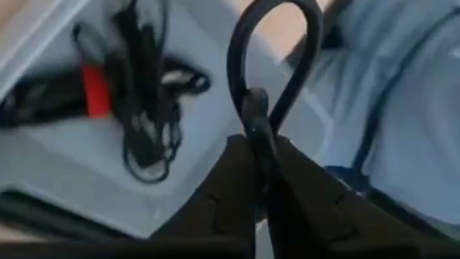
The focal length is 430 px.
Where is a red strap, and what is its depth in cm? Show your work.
Pixel: (97, 101)
Endpoints: (91, 66), (100, 116)
Size in the image = sqrt((100 - 91)^2 + (116 - 66)^2) = 51 px
True size: about 3.2 cm
Distance = focal length * true size / size in the image = 430 * 3.2 / 51 = 27.0 cm
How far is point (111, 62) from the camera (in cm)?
26.0
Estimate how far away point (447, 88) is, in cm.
67.7
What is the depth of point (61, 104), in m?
0.250
